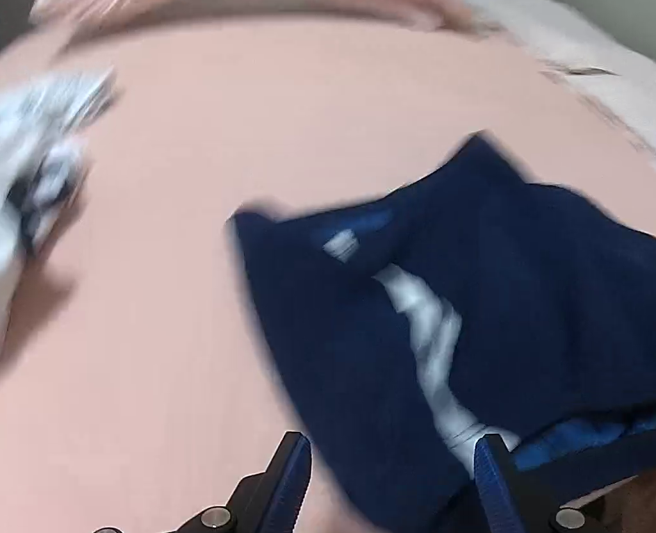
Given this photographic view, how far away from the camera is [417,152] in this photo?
36.7 cm

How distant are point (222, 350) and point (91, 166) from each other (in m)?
0.272

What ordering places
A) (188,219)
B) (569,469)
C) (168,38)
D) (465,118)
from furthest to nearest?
1. (168,38)
2. (465,118)
3. (188,219)
4. (569,469)

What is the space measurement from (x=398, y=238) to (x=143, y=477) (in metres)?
0.207

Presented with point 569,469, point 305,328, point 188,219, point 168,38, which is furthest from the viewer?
point 168,38

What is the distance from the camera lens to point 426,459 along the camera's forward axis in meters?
0.163

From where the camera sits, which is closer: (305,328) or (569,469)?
(569,469)

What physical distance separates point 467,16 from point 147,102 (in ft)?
2.016

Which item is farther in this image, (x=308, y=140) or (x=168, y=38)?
(x=168, y=38)

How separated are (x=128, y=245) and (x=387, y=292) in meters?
0.200

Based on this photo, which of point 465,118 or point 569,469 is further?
point 465,118

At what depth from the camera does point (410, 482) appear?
0.517ft

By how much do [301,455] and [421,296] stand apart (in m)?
0.138

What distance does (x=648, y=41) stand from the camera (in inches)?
28.22

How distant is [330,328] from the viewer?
0.214 m

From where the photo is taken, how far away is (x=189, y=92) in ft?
1.446

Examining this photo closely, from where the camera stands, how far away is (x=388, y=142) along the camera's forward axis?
0.373 metres

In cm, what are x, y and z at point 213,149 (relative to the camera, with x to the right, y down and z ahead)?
(-11.1, -11.3, 35.7)

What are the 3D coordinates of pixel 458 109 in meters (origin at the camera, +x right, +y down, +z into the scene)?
(0.148, -0.197, 0.437)

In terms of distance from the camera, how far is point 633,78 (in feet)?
1.952

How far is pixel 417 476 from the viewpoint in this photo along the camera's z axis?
0.520 feet

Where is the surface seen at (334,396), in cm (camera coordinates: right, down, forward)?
(0.2, 6.5, 19.1)

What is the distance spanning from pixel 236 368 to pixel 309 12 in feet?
2.380
